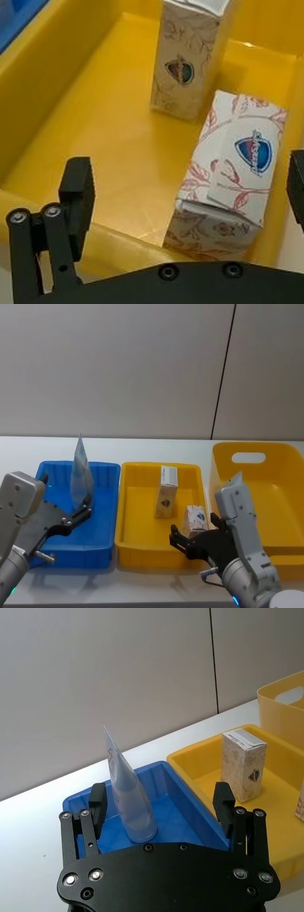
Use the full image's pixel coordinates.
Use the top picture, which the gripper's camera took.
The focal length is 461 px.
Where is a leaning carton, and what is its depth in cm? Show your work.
Position in the image: (233, 168)
Edges: (189, 165), (271, 191)
Span in the image = √((271 − 189)² + (191 − 165)²) = 86 px
Physical span ≈ 3.3 cm
Distance from the camera = focal length × physical span / span in the image = 461 × 3.3 / 86 = 17.7 cm
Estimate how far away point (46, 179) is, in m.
0.29
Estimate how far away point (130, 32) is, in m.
0.39
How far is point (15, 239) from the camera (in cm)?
14.4
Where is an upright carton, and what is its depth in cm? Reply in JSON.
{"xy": [193, 35], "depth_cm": 26.6}
